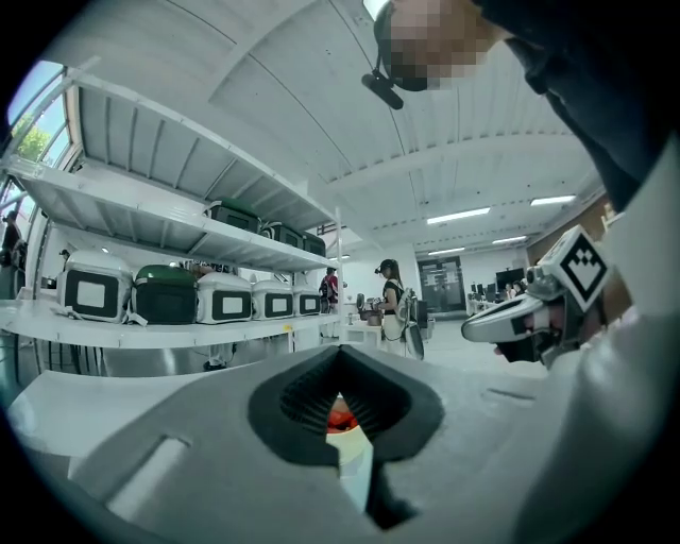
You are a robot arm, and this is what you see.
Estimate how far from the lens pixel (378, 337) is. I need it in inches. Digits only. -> 79.4
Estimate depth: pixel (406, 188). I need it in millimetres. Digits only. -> 2434
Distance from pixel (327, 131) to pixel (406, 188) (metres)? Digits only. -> 1.610
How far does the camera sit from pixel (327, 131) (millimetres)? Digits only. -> 1447
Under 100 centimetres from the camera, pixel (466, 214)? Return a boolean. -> false
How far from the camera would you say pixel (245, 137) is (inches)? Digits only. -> 47.2
